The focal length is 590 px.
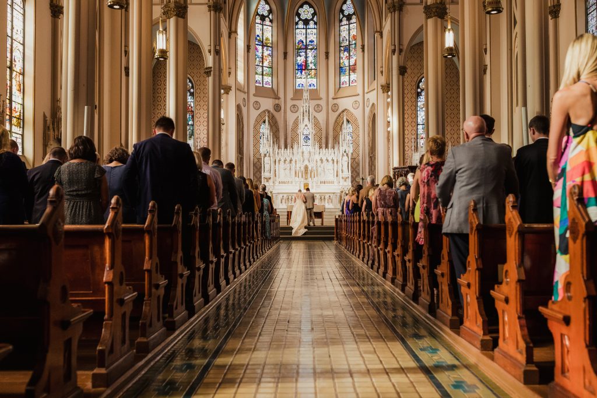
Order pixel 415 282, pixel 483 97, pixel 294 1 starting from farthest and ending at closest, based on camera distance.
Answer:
pixel 294 1 → pixel 483 97 → pixel 415 282

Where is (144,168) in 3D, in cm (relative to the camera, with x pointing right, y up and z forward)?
(-135, 27, 520)

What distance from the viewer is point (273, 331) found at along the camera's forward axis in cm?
485

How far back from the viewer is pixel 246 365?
12.4 ft

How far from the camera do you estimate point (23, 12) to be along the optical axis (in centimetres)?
1536

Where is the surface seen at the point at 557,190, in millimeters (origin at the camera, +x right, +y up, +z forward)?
(1319, 42, 3010)

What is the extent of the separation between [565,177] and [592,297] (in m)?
0.71

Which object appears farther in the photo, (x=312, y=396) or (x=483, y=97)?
(x=483, y=97)

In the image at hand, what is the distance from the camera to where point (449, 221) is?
455 centimetres

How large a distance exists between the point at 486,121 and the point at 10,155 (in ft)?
12.6

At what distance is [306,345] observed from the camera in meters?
4.35

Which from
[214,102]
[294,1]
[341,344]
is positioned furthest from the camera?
[294,1]

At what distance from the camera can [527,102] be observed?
926 centimetres

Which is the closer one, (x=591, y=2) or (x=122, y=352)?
(x=122, y=352)

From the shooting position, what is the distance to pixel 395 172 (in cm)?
2041

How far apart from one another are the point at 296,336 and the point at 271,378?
1.18m

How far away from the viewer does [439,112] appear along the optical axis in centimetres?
1587

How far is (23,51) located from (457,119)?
708 inches

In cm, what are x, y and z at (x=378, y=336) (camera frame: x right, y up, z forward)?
(63, -108, 466)

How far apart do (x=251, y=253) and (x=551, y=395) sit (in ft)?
29.0

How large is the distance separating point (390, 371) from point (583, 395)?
130 cm

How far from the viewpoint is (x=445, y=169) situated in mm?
4594

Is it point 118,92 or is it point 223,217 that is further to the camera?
point 118,92
